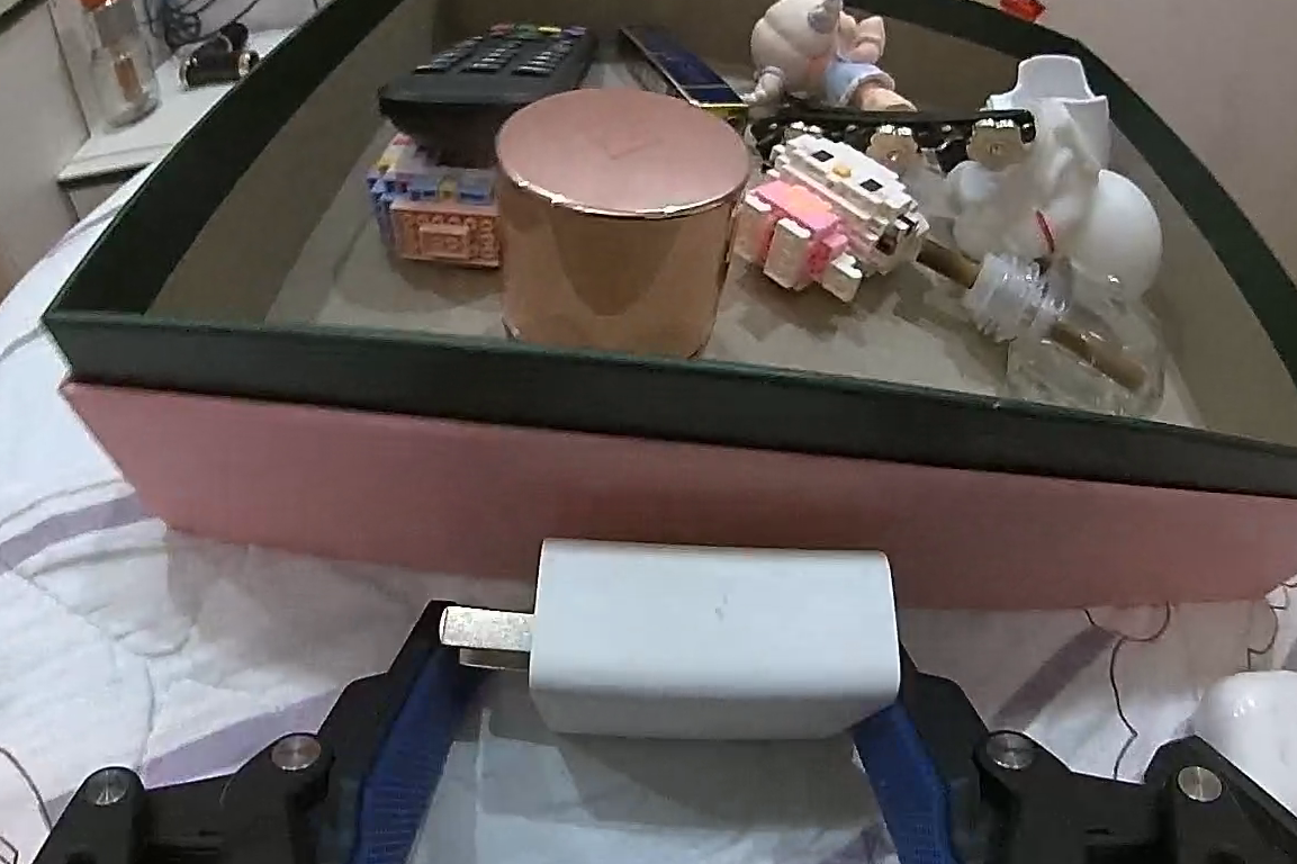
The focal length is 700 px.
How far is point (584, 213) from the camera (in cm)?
10.5
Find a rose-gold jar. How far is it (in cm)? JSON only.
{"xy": [615, 190], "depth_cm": 10.8}
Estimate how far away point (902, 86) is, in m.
0.255
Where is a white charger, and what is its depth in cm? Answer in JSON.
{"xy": [640, 637], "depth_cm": 8.6}
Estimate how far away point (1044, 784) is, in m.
0.066
